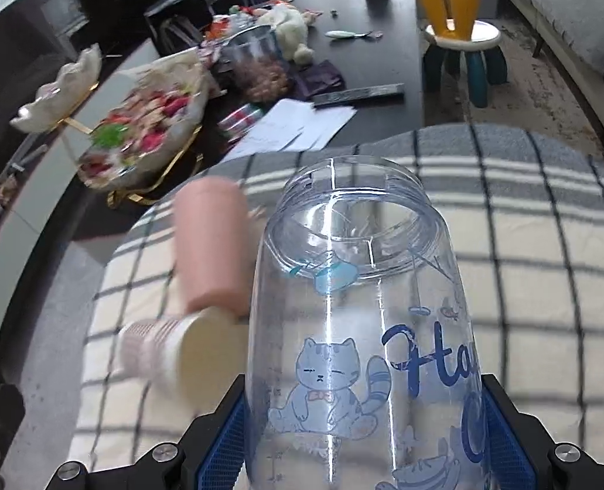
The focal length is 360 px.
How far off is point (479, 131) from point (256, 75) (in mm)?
460

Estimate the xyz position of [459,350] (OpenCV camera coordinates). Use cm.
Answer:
(4.0, 2.7, 8.3)

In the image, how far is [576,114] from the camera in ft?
3.112

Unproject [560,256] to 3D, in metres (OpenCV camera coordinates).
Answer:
(0.202, 0.004, 0.231)

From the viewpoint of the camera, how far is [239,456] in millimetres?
88

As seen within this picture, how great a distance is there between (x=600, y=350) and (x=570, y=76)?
1433 mm

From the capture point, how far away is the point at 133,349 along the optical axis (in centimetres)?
24.5

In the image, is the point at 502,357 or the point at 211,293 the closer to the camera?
the point at 502,357

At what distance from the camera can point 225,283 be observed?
10.14 inches

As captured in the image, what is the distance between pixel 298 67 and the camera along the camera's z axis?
0.714 m

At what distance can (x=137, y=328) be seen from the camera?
0.847 feet

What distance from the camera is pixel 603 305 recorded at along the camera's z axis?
19.7cm

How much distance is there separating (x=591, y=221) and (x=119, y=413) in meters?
0.463

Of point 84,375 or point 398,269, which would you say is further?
point 84,375

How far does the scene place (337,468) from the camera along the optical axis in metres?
0.069

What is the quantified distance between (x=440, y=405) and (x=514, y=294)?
200 mm

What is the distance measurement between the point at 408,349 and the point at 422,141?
1.025ft

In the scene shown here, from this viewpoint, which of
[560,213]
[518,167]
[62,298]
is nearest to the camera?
[560,213]

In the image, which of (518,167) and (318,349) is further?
(518,167)

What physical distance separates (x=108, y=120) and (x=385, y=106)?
529mm

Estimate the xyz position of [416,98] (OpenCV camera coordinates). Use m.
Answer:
(0.180, -0.250, 0.546)

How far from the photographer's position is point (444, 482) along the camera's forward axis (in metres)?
0.063

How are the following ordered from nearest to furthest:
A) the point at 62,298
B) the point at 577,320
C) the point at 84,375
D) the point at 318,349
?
the point at 318,349
the point at 577,320
the point at 84,375
the point at 62,298
